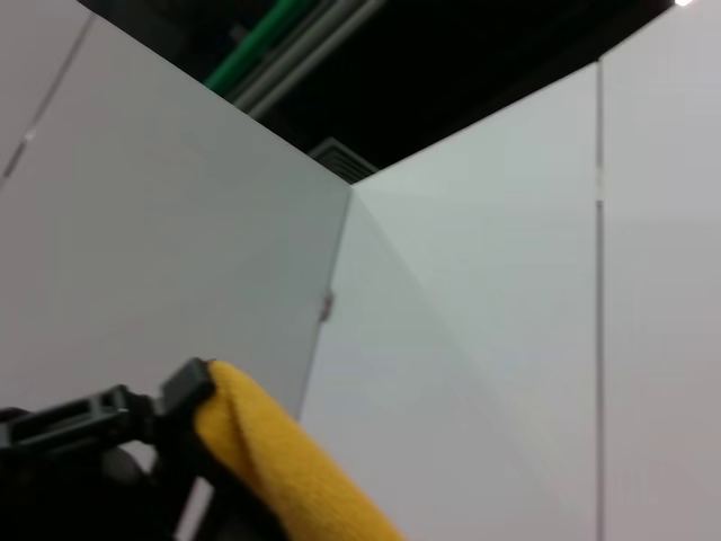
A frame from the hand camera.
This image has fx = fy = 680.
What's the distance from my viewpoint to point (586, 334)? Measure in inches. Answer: About 22.9 inches
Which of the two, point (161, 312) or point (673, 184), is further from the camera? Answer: Point (161, 312)
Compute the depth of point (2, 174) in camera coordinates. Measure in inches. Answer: About 26.2 inches
